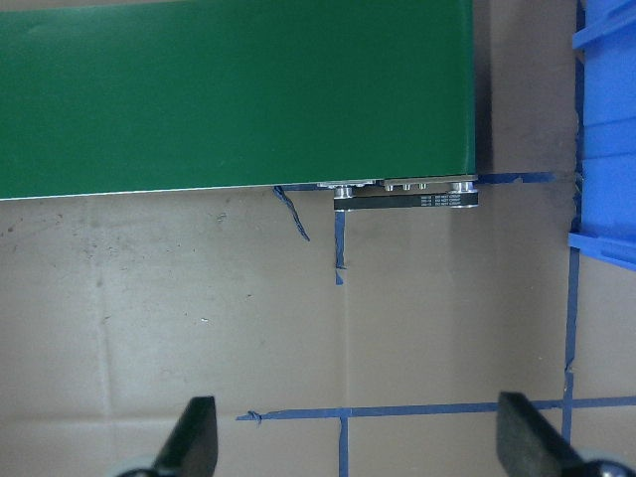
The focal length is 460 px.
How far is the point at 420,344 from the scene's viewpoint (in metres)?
0.472

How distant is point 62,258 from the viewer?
46.0 cm

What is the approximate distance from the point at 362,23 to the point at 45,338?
43.2 cm

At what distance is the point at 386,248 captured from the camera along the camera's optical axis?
45.9 centimetres

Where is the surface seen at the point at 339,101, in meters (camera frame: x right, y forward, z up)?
(0.013, 0.376, 0.109)

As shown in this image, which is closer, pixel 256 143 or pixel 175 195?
pixel 256 143

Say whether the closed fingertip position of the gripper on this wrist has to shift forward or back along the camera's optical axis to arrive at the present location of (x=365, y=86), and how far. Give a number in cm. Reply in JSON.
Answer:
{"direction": "forward", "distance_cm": 21.5}

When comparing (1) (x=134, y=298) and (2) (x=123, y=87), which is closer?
(2) (x=123, y=87)

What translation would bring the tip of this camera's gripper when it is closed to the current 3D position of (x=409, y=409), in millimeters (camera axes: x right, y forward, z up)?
(79, 321, -123)

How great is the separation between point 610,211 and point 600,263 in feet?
0.270

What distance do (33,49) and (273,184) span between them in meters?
0.223

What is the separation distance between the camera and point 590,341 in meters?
0.472

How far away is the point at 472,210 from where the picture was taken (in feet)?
1.492

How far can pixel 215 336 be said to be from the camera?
0.470 meters

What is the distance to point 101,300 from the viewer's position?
0.465 m

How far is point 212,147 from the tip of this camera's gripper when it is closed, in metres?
0.276

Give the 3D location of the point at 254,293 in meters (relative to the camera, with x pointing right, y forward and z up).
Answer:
(-0.070, 0.465, -0.059)

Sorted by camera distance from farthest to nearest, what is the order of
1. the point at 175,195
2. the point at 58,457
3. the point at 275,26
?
the point at 58,457 → the point at 175,195 → the point at 275,26

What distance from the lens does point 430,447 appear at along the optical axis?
1.594 feet

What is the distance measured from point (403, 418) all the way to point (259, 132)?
1.070 feet

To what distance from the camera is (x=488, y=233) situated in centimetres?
45.8

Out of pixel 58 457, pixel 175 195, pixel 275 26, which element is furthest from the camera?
pixel 58 457

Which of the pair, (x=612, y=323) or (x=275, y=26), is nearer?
(x=275, y=26)

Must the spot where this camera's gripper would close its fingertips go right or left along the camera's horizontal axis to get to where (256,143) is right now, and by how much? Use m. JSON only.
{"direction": "left", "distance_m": 0.066}

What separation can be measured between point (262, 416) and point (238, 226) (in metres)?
0.203

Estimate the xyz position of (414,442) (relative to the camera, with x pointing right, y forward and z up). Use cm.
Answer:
(9.6, 48.5, -21.9)

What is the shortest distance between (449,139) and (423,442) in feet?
1.039
